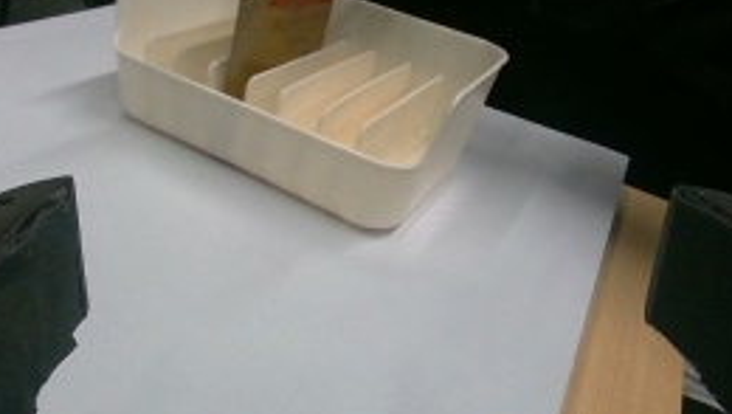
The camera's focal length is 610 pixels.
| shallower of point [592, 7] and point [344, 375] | point [344, 375] |
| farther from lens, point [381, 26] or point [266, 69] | point [381, 26] |
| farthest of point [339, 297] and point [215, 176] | point [215, 176] |
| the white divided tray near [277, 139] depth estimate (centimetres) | 34.9 |
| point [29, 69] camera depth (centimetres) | 44.1 |
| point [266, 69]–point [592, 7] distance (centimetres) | 21.2 |
